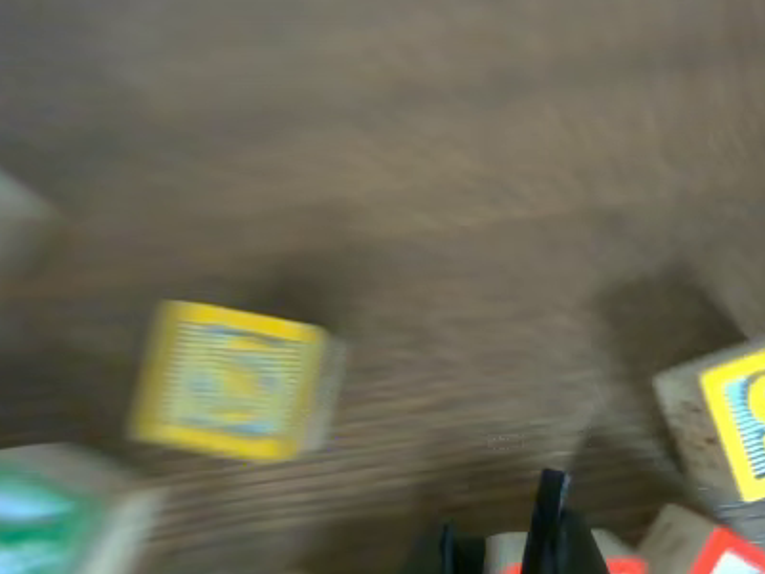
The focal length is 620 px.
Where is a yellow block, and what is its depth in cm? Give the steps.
Pixel: (232, 379)
Edge pixels: (223, 456), (252, 312)
Size in pixels = sqrt((252 - 223)^2 + (456 - 312)^2) = 147 px
Physical size ≈ 3.1 cm
Distance = focal length * physical size / size in pixels = 620 * 3.1 / 147 = 13.1 cm
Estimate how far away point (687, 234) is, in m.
0.17
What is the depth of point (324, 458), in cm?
16.2
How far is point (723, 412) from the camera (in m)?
0.14
